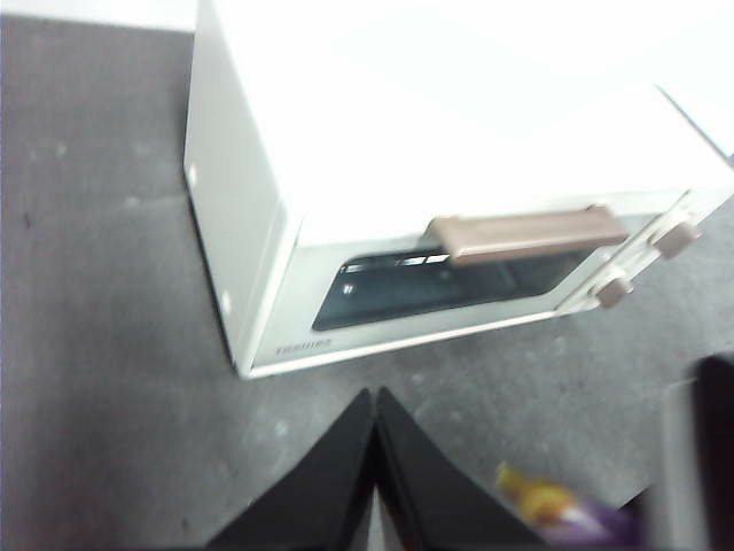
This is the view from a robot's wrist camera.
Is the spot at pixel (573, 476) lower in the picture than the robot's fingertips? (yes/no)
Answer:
Yes.
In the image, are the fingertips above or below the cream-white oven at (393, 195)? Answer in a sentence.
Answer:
The fingertips appear below the cream-white oven at (393, 195) in the image.
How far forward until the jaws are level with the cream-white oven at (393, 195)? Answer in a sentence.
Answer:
Depth-wise, along the approach, the cream-white oven at (393, 195) lies in front of the fingers by 5.7 inches.
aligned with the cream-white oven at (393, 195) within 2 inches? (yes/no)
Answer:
yes
